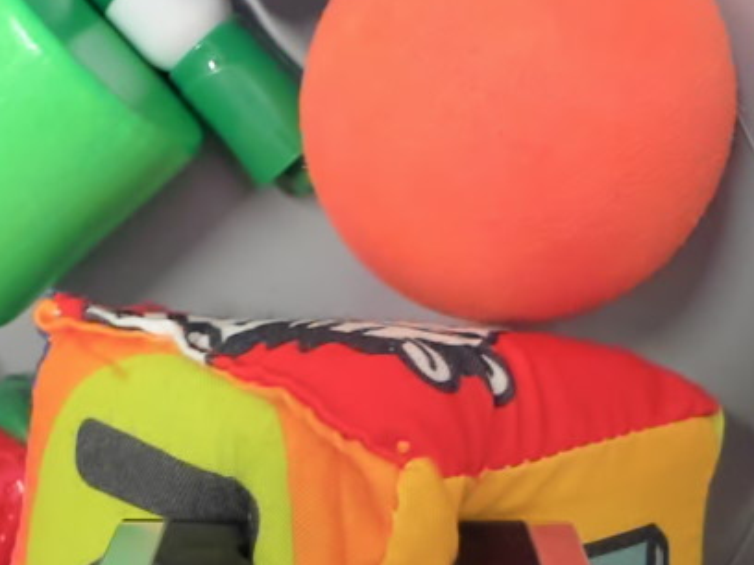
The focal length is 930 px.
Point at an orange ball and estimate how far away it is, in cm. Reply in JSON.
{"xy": [520, 106], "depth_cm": 11.0}
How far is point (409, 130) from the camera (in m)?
0.115
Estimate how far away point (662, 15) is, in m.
0.113
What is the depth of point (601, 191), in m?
0.113
